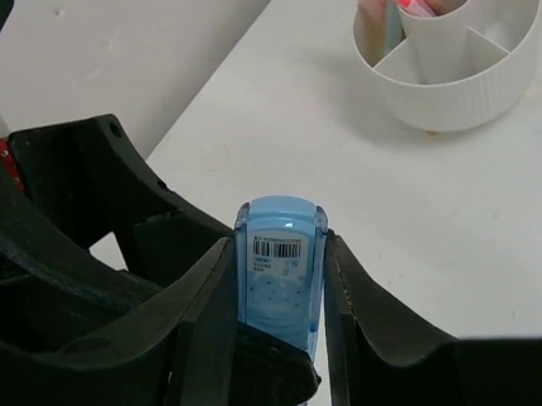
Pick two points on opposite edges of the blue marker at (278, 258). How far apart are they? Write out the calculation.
True size ≈ 4.2 cm
Edges: (272, 334), (284, 198)
Size in the image = √((284 - 272)² + (334 - 198)²) = 137 px
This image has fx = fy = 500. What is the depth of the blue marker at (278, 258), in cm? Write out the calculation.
Distance = focal length × true size / size in the image = 500 × 4.2 / 137 = 15.3 cm
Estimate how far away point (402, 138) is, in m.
0.473
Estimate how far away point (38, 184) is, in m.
0.175
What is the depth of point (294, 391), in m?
0.149
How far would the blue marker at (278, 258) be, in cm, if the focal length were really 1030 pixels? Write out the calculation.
Distance = focal length × true size / size in the image = 1030 × 4.2 / 137 = 31.6 cm
